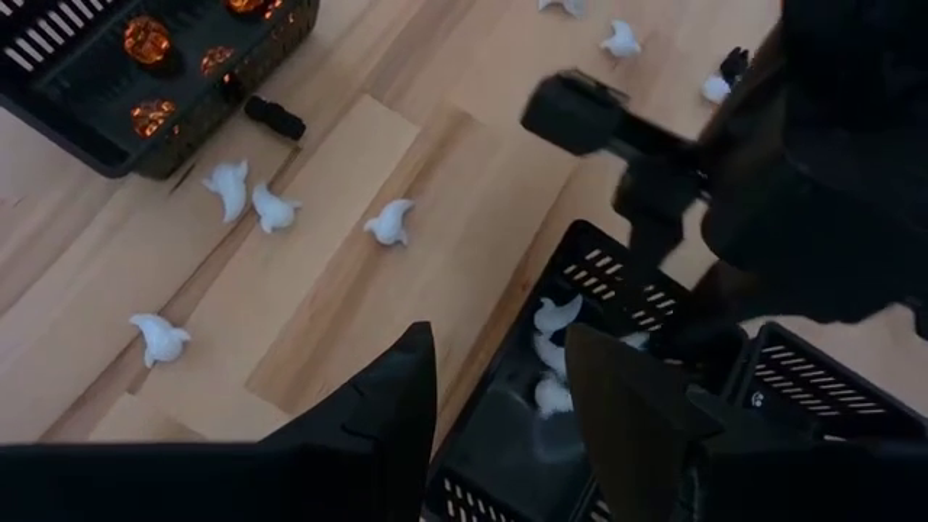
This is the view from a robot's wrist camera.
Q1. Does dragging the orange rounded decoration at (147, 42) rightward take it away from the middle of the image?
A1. No

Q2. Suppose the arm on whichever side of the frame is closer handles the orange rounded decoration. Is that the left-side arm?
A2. Yes

